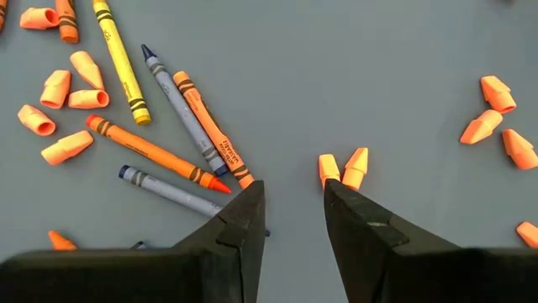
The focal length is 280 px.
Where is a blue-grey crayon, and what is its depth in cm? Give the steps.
Location: (210, 152)
Edge pixels: (142, 44), (223, 174)
Size in pixels = sqrt((223 - 142)**2 + (174 - 44)**2) = 153 px
True size ~ 9.3 cm
Distance from the camera = focal length * true size / size in pixels = 280 * 9.3 / 153 = 17.0 cm
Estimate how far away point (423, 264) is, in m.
0.048
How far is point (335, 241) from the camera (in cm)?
9.3
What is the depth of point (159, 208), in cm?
15.7
